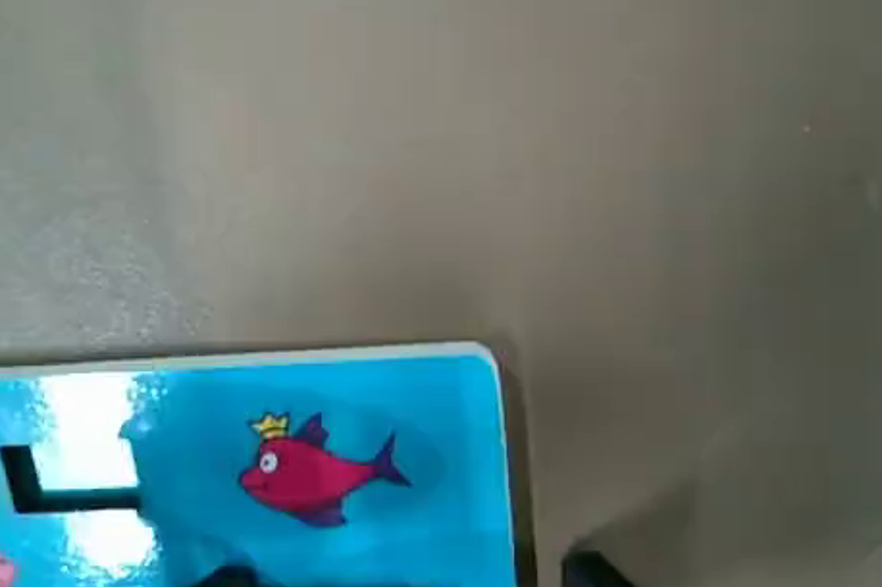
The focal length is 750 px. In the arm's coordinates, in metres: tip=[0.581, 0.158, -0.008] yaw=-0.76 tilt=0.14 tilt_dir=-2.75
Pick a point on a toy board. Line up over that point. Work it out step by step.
Toy board: pixel (397, 505)
Where the gripper would land: (421, 553)
Error right in the image ≈ -0.003 m
Error up in the image ≈ 0.019 m
Image right, in the arm's axes = (cos(yaw), sin(yaw)) = (cos(-0.76), sin(-0.76)) = (0.725, -0.689)
Image up, in the arm's axes = (-sin(yaw), cos(yaw)) = (0.689, 0.725)
Move = error right · image right + error up · image up = -0.003 · (0.725, -0.689) + 0.019 · (0.689, 0.725) = (0.011, 0.016) m
Target = tip + move = (0.581, 0.158) + (0.011, 0.016) = (0.592, 0.174) m
Length of the move = √(0.011² + 0.016²) = 0.019 m
Lined up before the move (within 0.02 m)? 0.019 < 0.02, so yes
